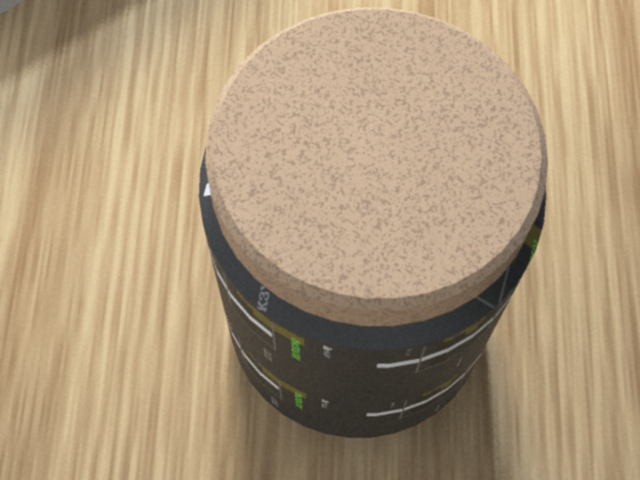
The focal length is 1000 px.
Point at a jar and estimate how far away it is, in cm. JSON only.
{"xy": [369, 214], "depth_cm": 22.5}
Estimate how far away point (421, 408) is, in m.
0.302
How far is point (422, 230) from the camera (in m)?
0.224
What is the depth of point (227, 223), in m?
0.226
